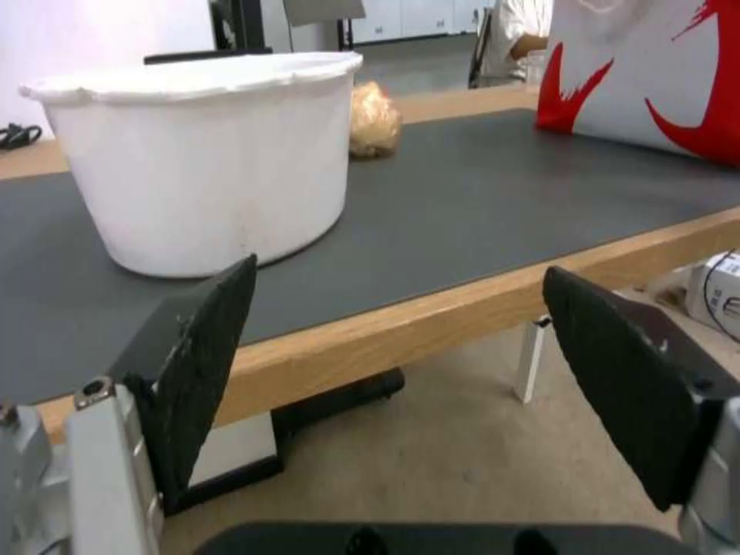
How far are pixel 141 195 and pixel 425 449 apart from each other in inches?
40.77

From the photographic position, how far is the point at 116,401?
0.076 m

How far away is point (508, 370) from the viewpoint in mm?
1347

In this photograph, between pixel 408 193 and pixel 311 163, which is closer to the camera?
pixel 311 163

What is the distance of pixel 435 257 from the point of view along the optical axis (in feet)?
0.887

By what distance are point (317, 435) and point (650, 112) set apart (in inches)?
40.82

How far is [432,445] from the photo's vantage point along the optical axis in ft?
3.695

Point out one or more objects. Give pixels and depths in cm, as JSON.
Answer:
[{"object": "bowl", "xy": [200, 155], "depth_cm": 21.5}]

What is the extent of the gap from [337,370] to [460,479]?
3.101 ft

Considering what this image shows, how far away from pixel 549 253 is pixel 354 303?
14.6cm

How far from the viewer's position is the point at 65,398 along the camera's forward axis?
181mm

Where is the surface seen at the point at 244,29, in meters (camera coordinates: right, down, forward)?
(-0.276, -0.421, 0.840)

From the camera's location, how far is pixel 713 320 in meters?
1.425

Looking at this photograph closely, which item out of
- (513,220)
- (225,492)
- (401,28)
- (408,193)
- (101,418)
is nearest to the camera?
(101,418)

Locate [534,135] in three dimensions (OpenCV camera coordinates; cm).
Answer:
(23.2, -15.0, 51.7)

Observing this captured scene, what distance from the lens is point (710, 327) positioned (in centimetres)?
143.7

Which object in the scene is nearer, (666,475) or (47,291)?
(666,475)

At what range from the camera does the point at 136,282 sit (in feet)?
0.855
